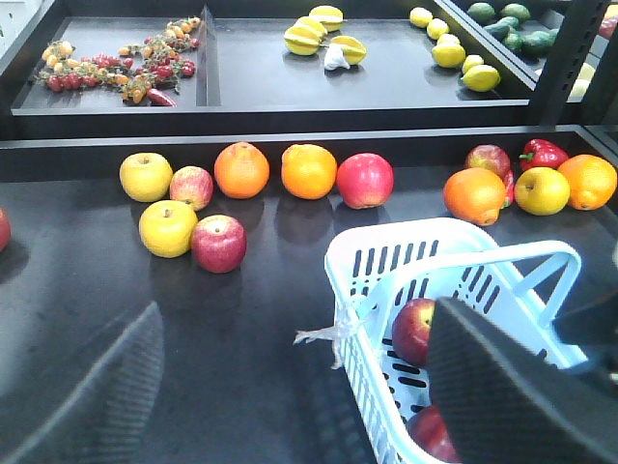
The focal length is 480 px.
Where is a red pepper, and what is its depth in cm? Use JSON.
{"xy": [542, 152], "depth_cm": 86.0}
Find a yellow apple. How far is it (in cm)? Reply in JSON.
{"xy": [147, 173], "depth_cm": 74.5}
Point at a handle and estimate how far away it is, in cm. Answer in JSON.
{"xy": [563, 256], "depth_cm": 42.0}
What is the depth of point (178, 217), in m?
0.669
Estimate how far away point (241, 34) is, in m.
1.375
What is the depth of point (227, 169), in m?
0.765
